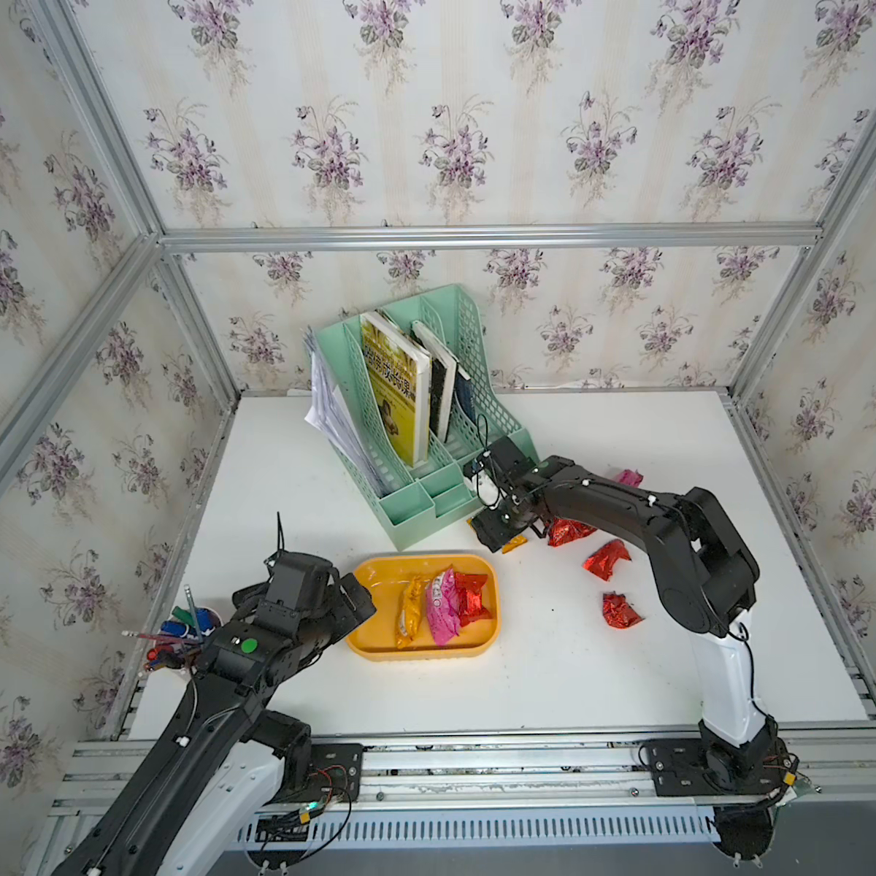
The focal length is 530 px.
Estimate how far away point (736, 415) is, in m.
1.25
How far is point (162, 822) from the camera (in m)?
0.43
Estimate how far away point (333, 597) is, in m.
0.71
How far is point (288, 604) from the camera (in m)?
0.59
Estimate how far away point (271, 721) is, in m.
0.67
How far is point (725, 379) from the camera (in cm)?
127.8
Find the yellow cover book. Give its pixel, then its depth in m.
(401, 370), 0.946 m
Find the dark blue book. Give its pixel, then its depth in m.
(466, 398), 1.058 m
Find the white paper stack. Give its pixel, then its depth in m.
(325, 412), 0.796 m
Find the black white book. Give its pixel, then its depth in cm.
(442, 363), 98.2 cm
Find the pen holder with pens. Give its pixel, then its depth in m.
(188, 625), 0.782 m
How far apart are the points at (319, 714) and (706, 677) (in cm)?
58.2
